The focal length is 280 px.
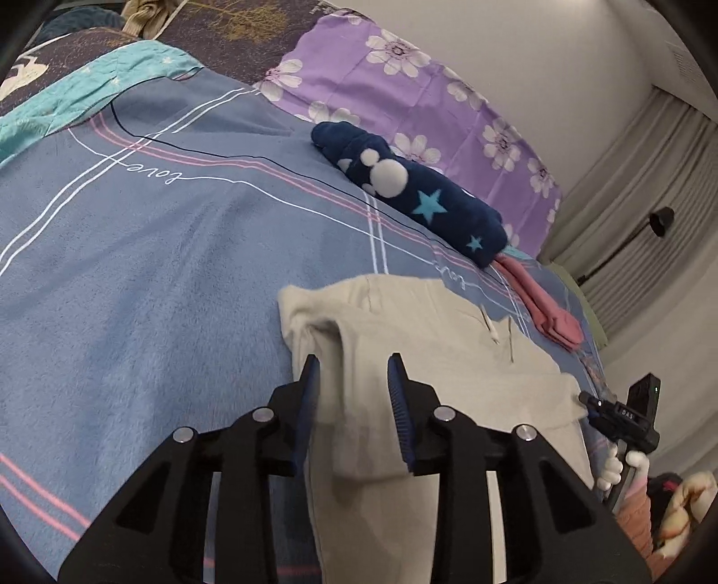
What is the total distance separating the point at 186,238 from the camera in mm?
165

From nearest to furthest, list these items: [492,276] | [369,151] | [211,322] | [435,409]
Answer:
[435,409]
[211,322]
[369,151]
[492,276]

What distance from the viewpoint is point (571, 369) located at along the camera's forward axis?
0.435m

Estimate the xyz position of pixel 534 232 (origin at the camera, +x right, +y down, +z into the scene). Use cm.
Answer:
(90.5, -30.7, 116.2)

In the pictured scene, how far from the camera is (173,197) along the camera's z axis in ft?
0.626

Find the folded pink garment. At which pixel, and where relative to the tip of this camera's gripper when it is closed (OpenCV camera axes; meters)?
(548, 310), offset (0.363, -0.001, 0.299)

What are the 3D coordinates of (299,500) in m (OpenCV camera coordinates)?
(-0.026, 0.095, 0.097)

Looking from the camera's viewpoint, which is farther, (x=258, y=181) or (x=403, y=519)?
(x=258, y=181)

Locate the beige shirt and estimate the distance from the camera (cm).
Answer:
(431, 342), 21.6 cm

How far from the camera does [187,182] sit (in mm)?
212

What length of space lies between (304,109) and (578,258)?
5.158 ft

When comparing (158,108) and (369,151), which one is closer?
(158,108)

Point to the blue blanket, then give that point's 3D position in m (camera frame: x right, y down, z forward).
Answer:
[148, 279], at (-0.125, -0.008, 0.131)

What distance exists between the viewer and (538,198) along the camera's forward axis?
3.620ft

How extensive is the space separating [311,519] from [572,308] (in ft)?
3.703

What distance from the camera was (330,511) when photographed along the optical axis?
94mm

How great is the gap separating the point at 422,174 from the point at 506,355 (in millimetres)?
300

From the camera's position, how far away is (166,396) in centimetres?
9.8

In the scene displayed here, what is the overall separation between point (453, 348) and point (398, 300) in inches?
2.60

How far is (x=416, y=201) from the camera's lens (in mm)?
414
